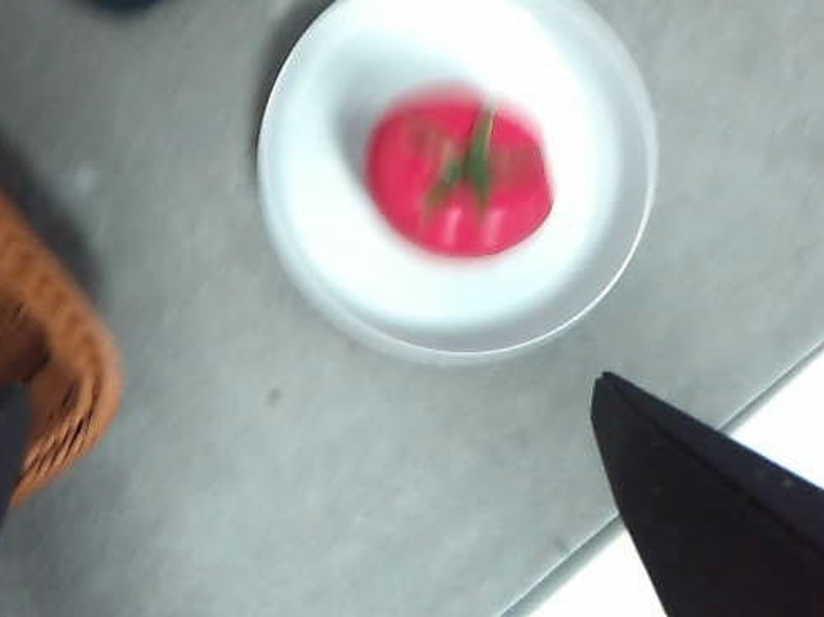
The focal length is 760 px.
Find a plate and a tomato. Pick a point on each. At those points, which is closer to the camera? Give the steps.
Plate: at (319, 233), depth ≈ 36.7 cm
Tomato: at (457, 171), depth ≈ 31.9 cm
Comparison: 31.9 < 36.7
Closer to the camera: tomato
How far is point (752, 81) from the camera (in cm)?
38.9
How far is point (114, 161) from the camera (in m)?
0.361
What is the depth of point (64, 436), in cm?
29.7
